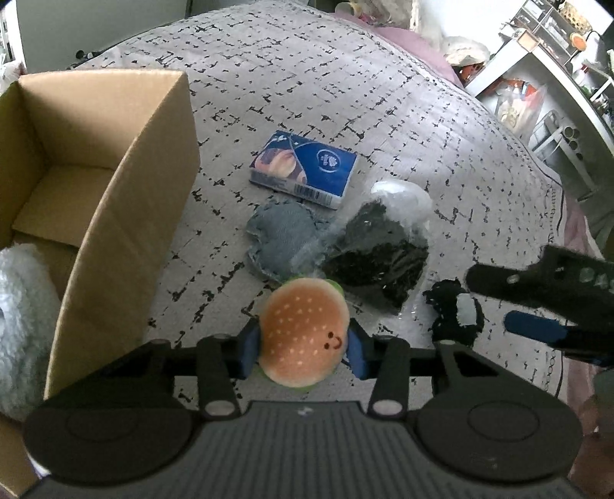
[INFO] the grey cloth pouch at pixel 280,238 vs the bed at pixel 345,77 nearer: grey cloth pouch
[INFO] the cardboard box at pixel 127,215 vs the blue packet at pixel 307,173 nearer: cardboard box
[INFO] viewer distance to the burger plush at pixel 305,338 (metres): 0.12
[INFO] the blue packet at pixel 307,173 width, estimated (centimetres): 7
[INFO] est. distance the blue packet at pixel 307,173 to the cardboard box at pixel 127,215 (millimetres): 131
